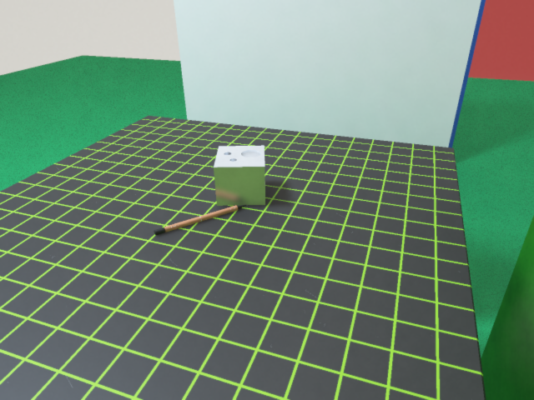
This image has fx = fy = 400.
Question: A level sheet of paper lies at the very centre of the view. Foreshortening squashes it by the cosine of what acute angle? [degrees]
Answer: 61 deg

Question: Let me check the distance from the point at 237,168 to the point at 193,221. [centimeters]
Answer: 9.9 cm

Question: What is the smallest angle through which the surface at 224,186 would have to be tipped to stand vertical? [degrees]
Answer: 0 deg

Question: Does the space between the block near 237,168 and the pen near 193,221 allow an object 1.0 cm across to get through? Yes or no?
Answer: no

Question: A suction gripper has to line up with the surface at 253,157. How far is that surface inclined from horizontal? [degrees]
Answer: 5 deg

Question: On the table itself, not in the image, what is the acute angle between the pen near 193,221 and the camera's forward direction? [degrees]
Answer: 59 deg

